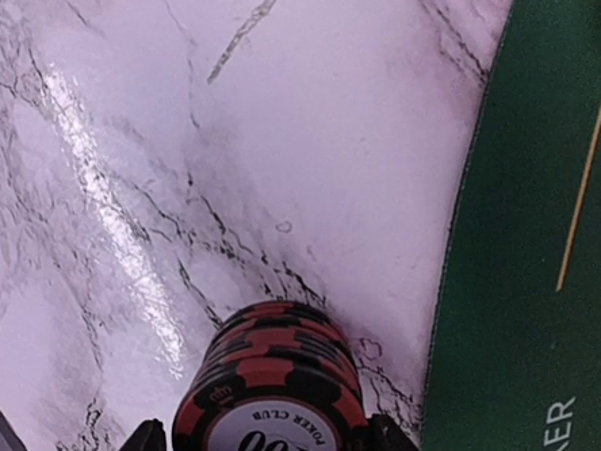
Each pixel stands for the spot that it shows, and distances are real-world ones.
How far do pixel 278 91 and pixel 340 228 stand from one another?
3.7cm

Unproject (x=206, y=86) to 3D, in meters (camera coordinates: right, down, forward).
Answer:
(-0.023, -0.035, 0.111)

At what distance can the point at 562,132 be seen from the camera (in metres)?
0.115

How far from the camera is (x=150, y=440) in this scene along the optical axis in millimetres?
82

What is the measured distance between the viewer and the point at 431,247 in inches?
4.70

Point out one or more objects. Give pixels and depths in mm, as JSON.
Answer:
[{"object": "green mat", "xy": [570, 293], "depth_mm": 122}]

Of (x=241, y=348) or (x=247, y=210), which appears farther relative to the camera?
(x=247, y=210)

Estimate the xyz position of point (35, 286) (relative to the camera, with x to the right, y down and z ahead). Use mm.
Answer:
(-74, 18, 116)

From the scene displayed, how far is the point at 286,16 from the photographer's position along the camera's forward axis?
109 millimetres

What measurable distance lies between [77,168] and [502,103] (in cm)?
11.4

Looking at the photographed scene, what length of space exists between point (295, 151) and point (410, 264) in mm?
42

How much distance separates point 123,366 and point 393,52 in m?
0.111

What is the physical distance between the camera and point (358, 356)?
0.123m

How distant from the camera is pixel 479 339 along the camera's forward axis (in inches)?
4.81

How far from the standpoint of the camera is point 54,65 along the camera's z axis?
10.8cm

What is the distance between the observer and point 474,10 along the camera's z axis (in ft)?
0.365

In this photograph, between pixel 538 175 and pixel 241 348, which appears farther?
pixel 538 175
